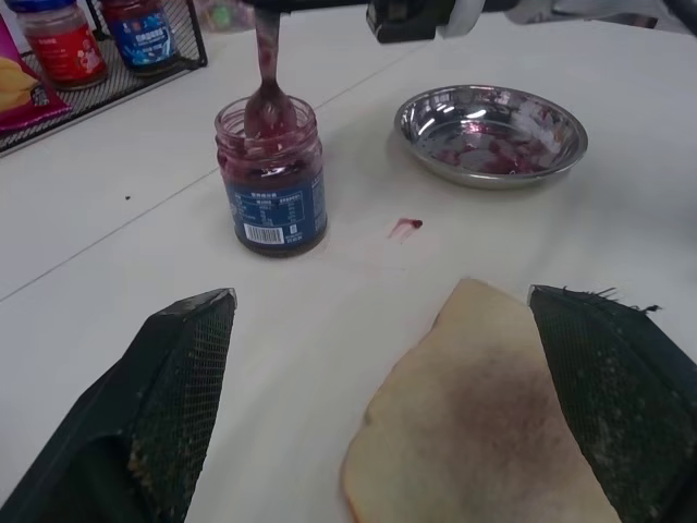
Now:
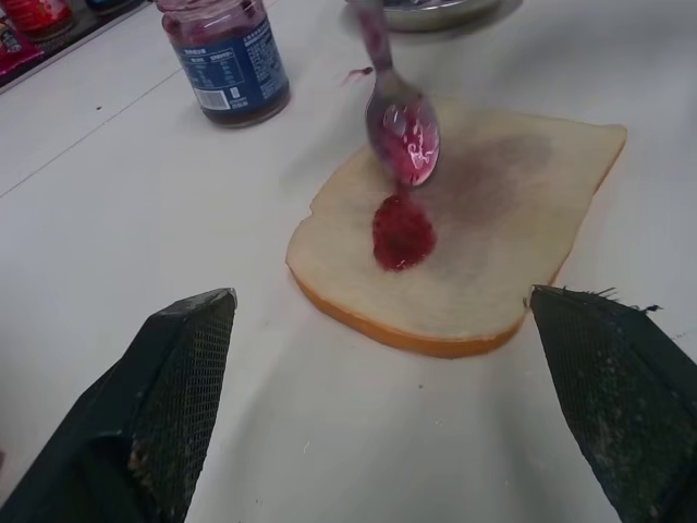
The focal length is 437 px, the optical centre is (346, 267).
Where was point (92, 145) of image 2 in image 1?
[119, 246]
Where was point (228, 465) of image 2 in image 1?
out of view
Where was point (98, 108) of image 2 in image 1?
[127, 198]
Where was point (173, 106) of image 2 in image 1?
[212, 215]
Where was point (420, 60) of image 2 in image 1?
[475, 222]
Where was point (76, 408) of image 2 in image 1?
on the gripper
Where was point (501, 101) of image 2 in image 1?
hidden
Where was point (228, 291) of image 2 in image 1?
on the gripper
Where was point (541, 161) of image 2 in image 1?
hidden
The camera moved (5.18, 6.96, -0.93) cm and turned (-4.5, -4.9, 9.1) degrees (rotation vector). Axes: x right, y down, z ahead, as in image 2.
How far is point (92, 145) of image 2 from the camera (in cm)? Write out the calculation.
Same point in image 1: (119, 246)
Lens distortion: small
Without the rotation = (119, 246) rotated by (4.5, 4.9, -9.1) degrees = (161, 245)
Disparity in y = 245 - 145 = 100 px
Pixels from centre = 245 - 267 = -22 px
Depth = (focal length · move down - pixels from centre · move ahead) / disparity = (437 · 6.96 - (-22) · (-0.93)) / 100 = (3041.52 - 20.46) / 100 = 3021.06 / 100 = 30.2 cm
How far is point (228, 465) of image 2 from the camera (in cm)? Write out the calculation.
Same point in image 1: out of view, so can't triangulate
Estimated depth ≈ 14.0 cm
